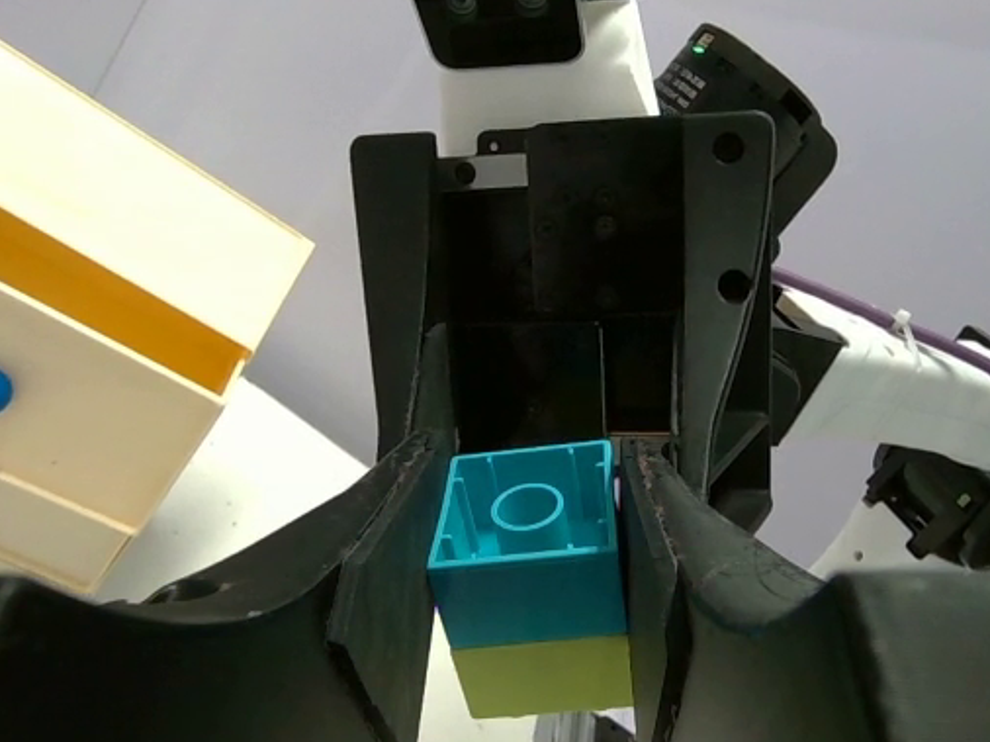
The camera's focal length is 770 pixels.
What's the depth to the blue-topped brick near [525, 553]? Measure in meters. Approximately 0.128 meters
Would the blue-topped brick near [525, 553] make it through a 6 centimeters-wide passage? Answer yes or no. Yes
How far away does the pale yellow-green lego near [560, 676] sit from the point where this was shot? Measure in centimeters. Approximately 13.4 centimeters
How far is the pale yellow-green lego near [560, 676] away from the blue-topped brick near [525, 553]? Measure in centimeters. Approximately 2.5 centimeters
